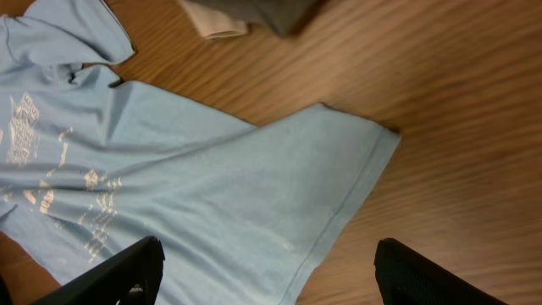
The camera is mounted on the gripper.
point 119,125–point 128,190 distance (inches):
3.3
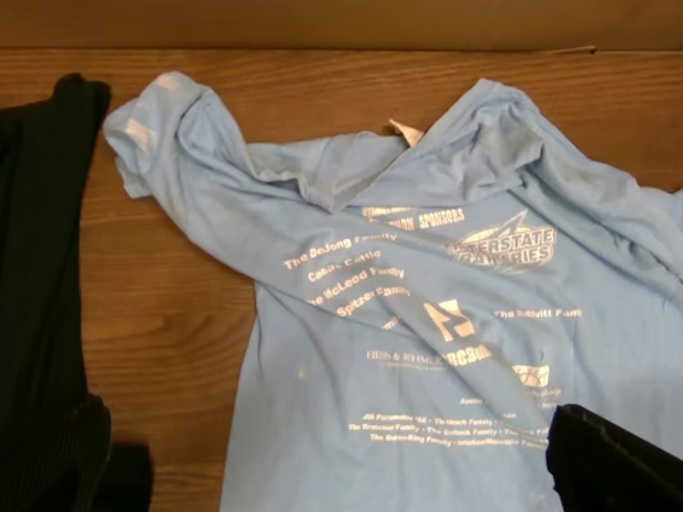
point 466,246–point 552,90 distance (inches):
7.8
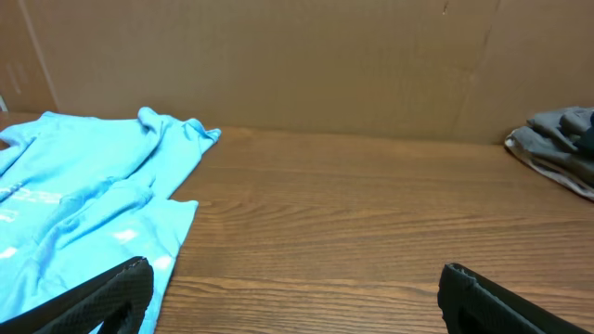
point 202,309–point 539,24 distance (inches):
28.3
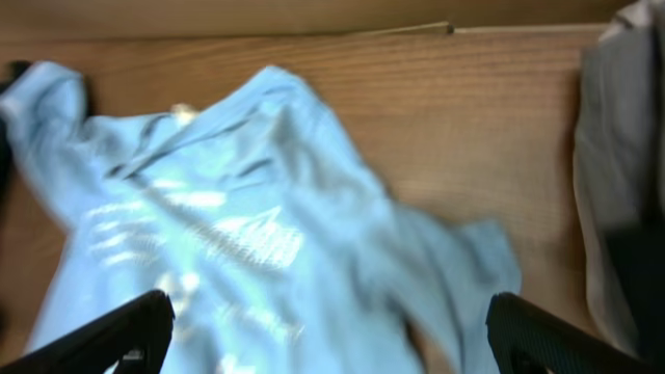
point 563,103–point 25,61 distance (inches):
24.9
